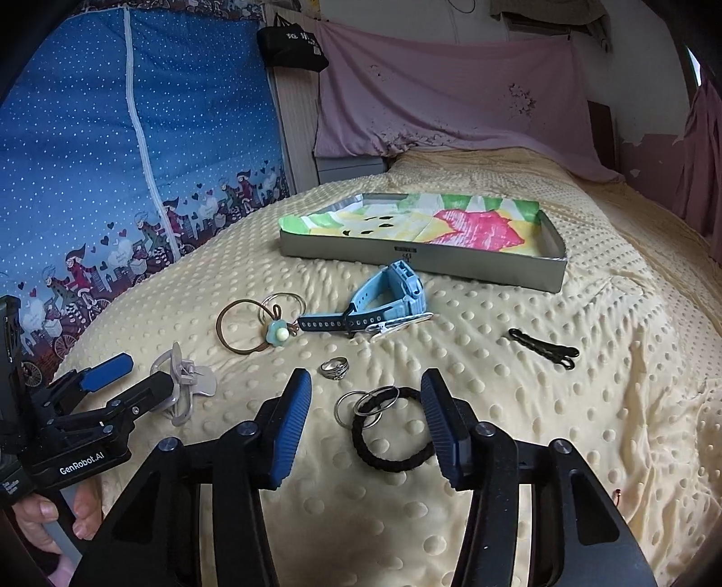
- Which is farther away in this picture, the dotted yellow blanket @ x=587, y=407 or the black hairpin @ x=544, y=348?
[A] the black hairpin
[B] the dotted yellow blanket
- A
